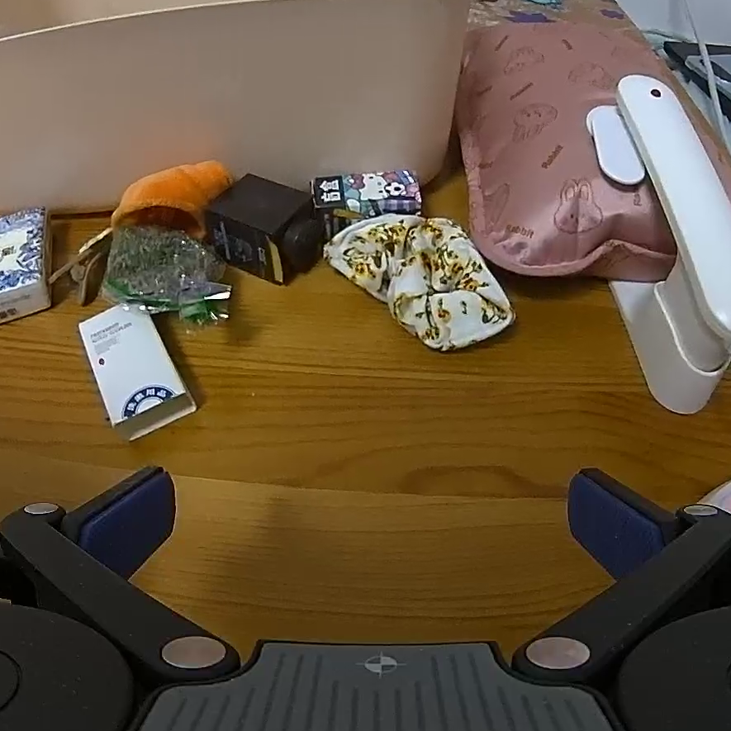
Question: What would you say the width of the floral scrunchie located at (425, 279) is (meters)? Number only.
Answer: 0.049

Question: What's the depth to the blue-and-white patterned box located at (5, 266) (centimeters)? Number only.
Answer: 26.1

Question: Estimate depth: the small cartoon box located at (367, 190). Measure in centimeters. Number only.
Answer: 29.3

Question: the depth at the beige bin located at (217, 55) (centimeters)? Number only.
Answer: 24.3

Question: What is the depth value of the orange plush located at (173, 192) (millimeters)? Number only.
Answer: 263

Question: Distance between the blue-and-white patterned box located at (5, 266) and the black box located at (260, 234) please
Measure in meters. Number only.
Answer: 0.131

